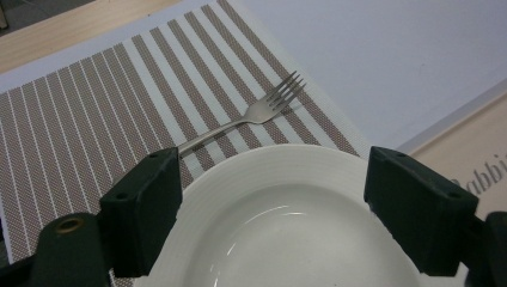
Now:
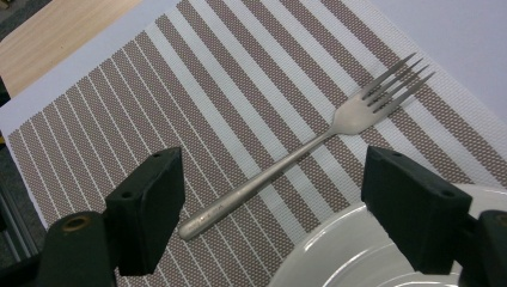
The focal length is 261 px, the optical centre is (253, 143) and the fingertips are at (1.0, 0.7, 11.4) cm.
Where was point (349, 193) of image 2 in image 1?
[249, 163]
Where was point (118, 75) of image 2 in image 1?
[94, 69]
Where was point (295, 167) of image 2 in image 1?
[214, 142]
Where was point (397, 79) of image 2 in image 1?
[287, 87]
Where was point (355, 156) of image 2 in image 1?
[257, 138]
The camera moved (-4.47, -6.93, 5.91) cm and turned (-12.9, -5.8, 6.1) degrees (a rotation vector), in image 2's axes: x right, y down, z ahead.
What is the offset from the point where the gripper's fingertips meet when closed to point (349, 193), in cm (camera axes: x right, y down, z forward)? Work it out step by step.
In image 1: (249, 163)
Lens distortion: small
Corrected for the turn = (249, 163) rotated by (12.9, 5.8, -6.1) degrees = (275, 103)
Disparity in y = 103 - 193 = -90 px
Pixels from centre = 103 - 143 = -40 px
Depth = (focal length * move down - pixels from centre * move ahead) / disparity = (261 * (-6.93) - (-40) * 5.91) / (-90) = (-1808.73 - (-236.4)) / (-90) = -1572.33 / (-90) = 17.5 cm
Right of the camera = (x - centre x) * depth / focal length = (349 - 253) * 17.5 / 261 = 6.4 cm
Down from the camera = (y - centre y) * depth / focal length = (193 - 143) * 17.5 / 261 = 3.4 cm
From the fingertips = (right, down, depth) - fingertips = (6.4, 3.4, 17.5) - (1.0, 0.7, 11.4) = (5.4, 2.7, 6.1) cm
Between the fingers? no
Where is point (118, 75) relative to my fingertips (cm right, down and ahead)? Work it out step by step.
In image 1: (94, 69)
Lens distortion: small
Corrected for the turn = (94, 69) rotated by (12.9, 5.8, -6.1) degrees = (107, 24)
Disparity in y = 24 - 75 = -51 px
Pixels from centre = 24 - 143 = -119 px
Depth = (focal length * move down - pixels from centre * move ahead) / disparity = (261 * (-6.93) - (-119) * 5.91) / (-51) = (-1808.73 - (-703.29)) / (-51) = -1105.44 / (-51) = 21.7 cm
Right of the camera = (x - centre x) * depth / focal length = (118 - 253) * 21.7 / 261 = -11.2 cm
Down from the camera = (y - centre y) * depth / focal length = (75 - 143) * 21.7 / 261 = -5.7 cm
From the fingertips = (right, down, depth) - fingertips = (-11.2, -5.7, 21.7) - (1.0, 0.7, 11.4) = (-12.2, -6.4, 10.3) cm
Between the fingers? no
